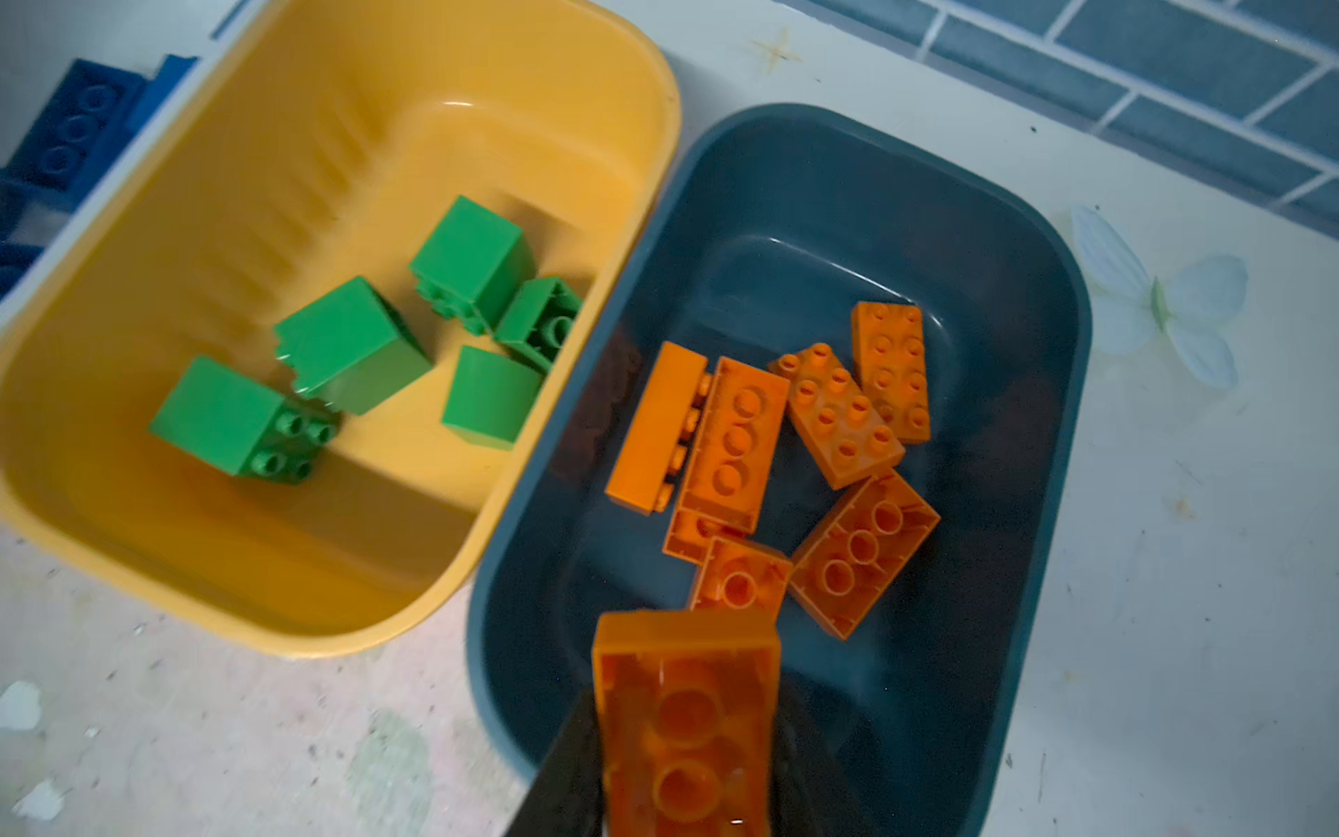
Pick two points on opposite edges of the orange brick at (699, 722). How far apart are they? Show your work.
True size ≈ 2.9 cm
Edges: (598, 722), (774, 722)
Size in the image = 774 - 598 = 176 px
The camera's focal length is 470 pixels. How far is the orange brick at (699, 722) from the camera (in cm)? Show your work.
Distance from the camera = focal length × true size / size in the image = 470 × 2.9 / 176 = 7.7 cm
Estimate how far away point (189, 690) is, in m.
0.19
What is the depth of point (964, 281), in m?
0.21
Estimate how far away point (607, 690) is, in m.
0.08
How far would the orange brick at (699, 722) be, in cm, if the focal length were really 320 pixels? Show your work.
Distance from the camera = focal length × true size / size in the image = 320 × 2.9 / 176 = 5.3 cm
